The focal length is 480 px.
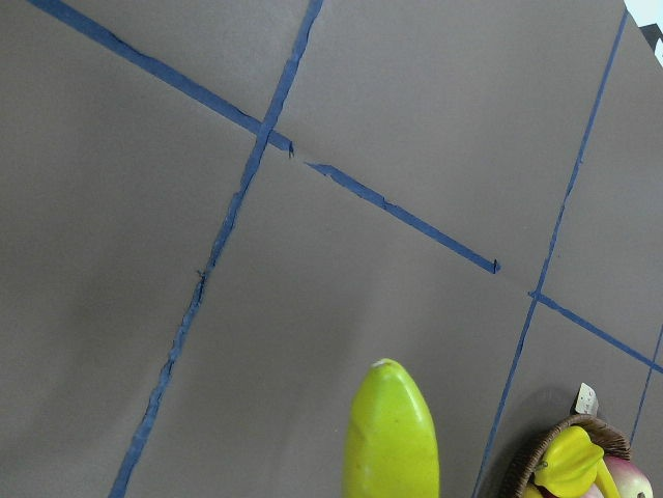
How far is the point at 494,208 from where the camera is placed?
1.672 ft

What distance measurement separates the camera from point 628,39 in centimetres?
63.7

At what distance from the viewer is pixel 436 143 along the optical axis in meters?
0.449

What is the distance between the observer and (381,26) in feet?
1.297

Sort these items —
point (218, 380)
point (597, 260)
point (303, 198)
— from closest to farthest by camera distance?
point (218, 380) < point (303, 198) < point (597, 260)

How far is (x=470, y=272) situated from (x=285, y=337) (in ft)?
0.731

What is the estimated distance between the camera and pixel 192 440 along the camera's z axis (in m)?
0.340

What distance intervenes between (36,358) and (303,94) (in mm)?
247

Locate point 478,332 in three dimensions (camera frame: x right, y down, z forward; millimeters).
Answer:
(157, 86, 517)

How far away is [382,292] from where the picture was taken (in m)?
0.430

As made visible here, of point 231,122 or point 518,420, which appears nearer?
point 231,122

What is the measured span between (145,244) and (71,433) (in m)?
0.123

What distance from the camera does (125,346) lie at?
1.006ft

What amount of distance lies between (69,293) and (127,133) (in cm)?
10.2

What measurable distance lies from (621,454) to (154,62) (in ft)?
2.491

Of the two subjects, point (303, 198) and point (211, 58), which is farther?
point (303, 198)

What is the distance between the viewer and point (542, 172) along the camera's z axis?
55.3 centimetres

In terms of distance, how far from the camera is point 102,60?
28.0cm

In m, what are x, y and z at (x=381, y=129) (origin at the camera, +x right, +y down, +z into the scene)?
(0.042, -0.104, 0.408)

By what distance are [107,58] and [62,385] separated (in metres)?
0.195

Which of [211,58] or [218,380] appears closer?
[211,58]

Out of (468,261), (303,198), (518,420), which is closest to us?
(303,198)

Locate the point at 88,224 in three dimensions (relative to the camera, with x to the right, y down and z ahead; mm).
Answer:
(-145, -16, 286)
